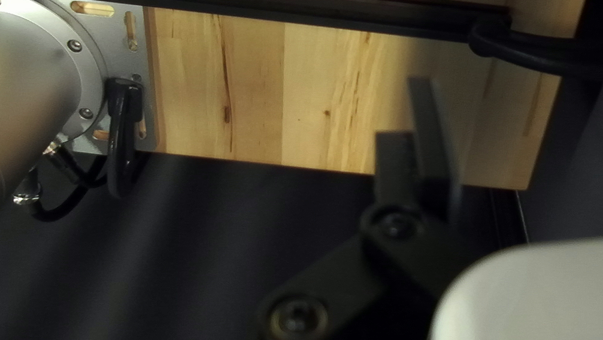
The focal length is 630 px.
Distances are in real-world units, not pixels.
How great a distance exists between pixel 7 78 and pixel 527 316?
1.240ft

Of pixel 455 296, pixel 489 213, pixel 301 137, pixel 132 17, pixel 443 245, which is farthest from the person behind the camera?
pixel 489 213

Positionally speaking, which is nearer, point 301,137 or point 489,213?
point 301,137

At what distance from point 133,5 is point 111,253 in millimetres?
308

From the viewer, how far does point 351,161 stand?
1.601ft

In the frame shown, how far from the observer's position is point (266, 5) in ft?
1.291

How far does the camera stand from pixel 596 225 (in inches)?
20.96

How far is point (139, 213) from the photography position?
0.676 m

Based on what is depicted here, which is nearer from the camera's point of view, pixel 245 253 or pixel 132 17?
pixel 132 17

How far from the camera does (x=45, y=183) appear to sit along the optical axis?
54.4cm

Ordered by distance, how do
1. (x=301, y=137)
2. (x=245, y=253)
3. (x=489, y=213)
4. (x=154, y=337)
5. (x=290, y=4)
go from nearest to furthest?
1. (x=290, y=4)
2. (x=301, y=137)
3. (x=154, y=337)
4. (x=245, y=253)
5. (x=489, y=213)

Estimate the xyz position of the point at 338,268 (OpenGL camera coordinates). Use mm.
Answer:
(6, -16, -104)

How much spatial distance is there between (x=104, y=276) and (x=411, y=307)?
0.575 metres

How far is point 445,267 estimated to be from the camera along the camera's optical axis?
9.4 cm

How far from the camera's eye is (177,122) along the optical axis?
48.4 cm

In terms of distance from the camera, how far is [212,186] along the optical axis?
0.696 meters

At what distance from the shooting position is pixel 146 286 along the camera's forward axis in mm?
622

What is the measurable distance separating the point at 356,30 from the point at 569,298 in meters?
0.359

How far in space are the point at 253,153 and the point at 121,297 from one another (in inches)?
8.60

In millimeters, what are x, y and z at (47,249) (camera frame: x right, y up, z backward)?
(-244, -75, -650)

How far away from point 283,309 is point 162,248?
1.874 feet

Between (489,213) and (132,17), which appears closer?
(132,17)

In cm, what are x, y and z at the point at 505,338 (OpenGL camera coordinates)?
(2.2, -1.8, -6.8)
